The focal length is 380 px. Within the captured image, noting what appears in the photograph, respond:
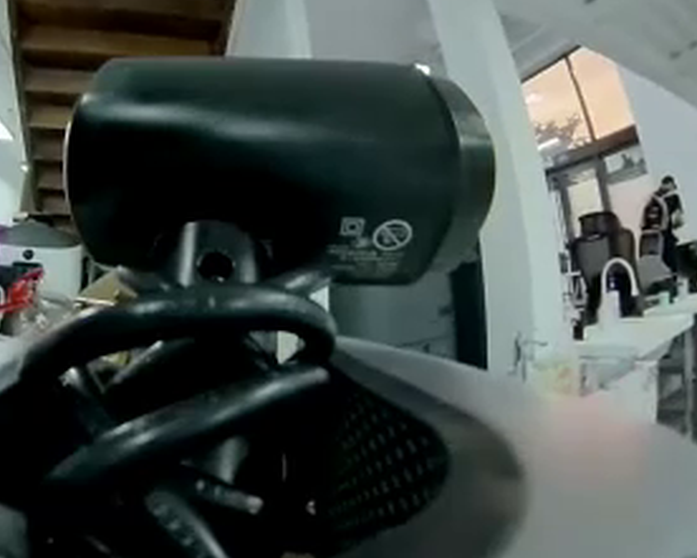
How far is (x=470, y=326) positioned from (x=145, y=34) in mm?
2237

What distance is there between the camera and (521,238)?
62.20 inches

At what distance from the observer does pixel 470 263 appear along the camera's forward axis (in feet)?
6.08

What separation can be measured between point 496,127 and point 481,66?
286mm

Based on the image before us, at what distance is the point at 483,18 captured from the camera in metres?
1.61

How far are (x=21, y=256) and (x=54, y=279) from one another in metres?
0.19

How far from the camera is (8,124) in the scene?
89.74 inches

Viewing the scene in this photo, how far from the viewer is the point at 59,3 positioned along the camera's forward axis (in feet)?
3.82

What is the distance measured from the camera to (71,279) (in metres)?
1.54

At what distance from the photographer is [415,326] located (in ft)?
5.27

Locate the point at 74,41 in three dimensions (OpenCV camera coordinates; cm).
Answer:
(-141.4, -123.4, 138.7)

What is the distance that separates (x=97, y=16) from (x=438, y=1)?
1.84 m

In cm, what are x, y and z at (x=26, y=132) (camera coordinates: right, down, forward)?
(-195.8, -81.5, 165.5)

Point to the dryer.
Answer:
[276,167]

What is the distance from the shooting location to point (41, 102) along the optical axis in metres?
1.61
